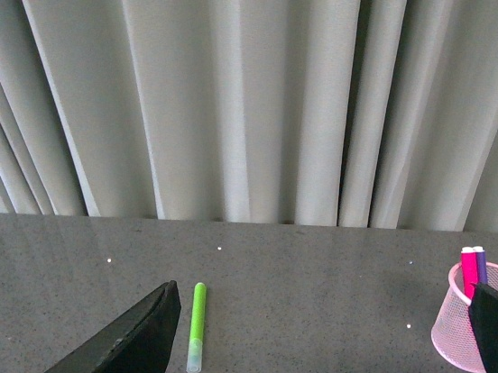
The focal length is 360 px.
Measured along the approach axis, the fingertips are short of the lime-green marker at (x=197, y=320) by 24.3 cm.
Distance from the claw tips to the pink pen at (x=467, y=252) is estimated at 35.1 cm.
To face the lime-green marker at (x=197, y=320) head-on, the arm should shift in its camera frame down.
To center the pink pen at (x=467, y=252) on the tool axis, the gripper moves 19.0 cm to the right and 15.9 cm down.
